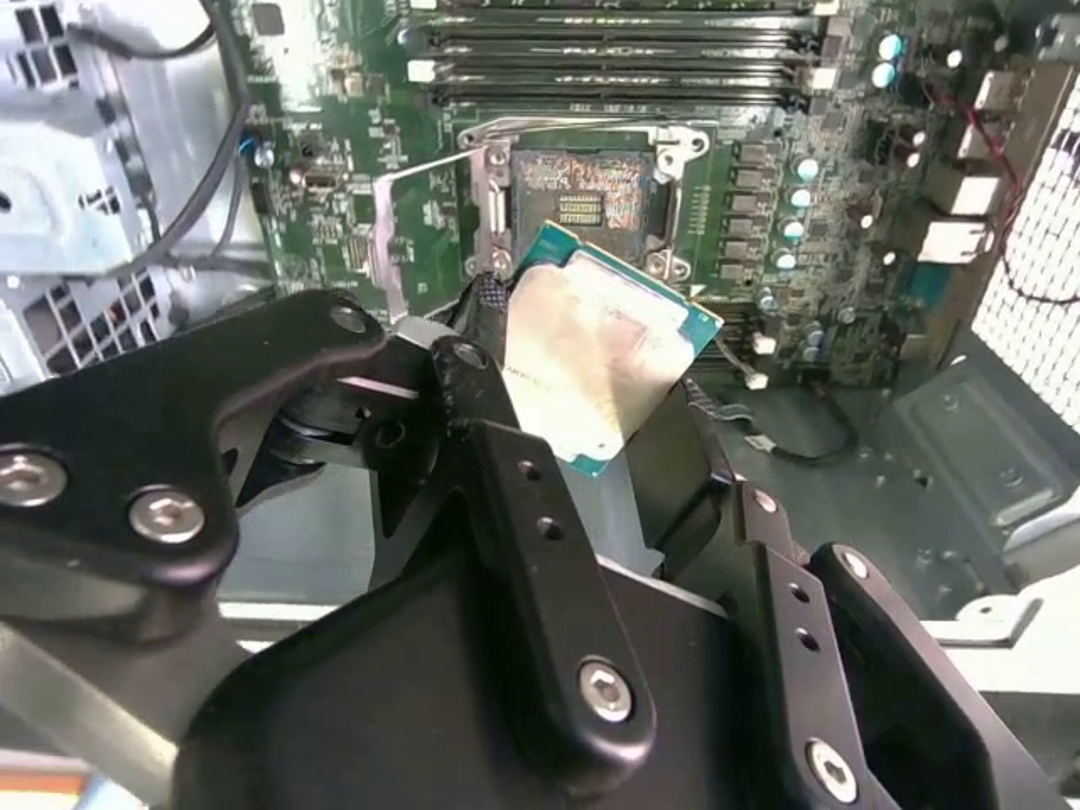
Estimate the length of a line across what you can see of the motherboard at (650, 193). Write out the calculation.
Physical span ≈ 30.2 cm
Edges: (252, 193), (999, 193)
Span in the image = 999 − 252 = 747 px
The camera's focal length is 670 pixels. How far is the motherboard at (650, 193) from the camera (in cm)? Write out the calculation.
Distance = focal length × physical span ÷ span in the image = 670 × 30.2 ÷ 747 = 27.1 cm
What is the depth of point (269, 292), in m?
0.332
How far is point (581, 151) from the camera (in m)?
0.273
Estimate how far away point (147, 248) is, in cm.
23.3
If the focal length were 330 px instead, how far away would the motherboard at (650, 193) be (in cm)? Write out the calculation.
Distance = focal length × physical span ÷ span in the image = 330 × 30.2 ÷ 747 = 13.3 cm
